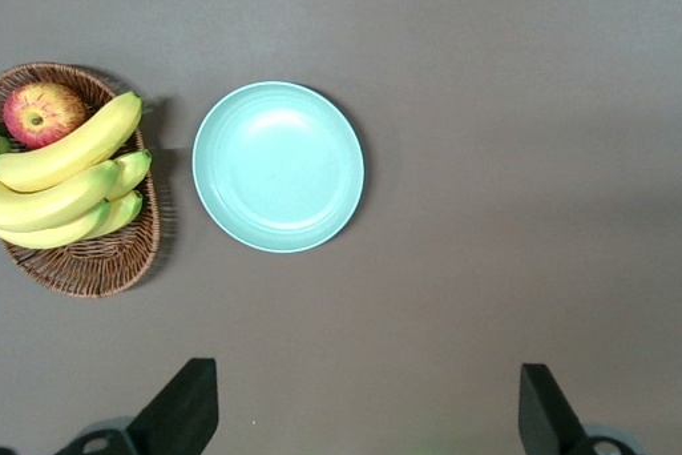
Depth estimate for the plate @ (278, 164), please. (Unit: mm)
Around 609 millimetres
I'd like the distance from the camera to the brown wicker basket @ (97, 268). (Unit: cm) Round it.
Around 64 centimetres
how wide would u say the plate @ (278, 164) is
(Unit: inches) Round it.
Around 8 inches
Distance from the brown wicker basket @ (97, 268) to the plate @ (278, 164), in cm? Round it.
Around 27 centimetres
